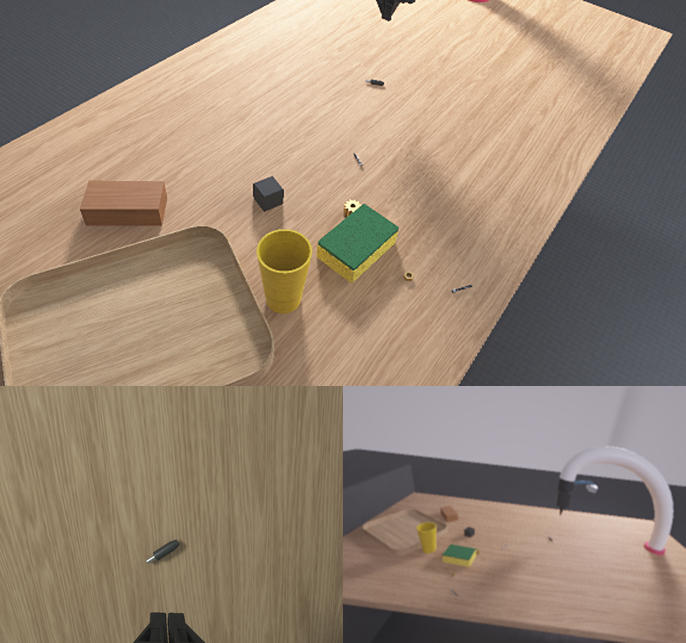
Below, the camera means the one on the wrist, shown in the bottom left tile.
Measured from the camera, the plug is 27.9 centimetres away.
